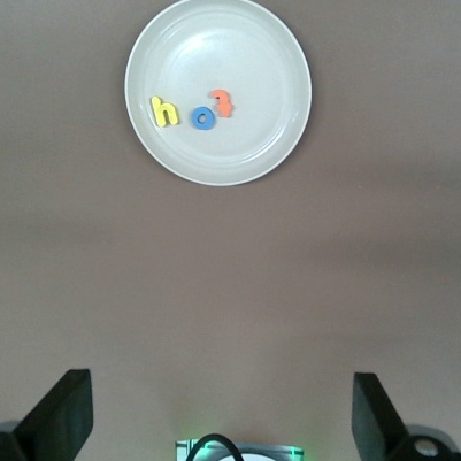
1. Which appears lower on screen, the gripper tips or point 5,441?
Point 5,441
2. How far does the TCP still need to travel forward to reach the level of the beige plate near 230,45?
Approx. 338 millimetres
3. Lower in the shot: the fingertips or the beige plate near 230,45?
The fingertips
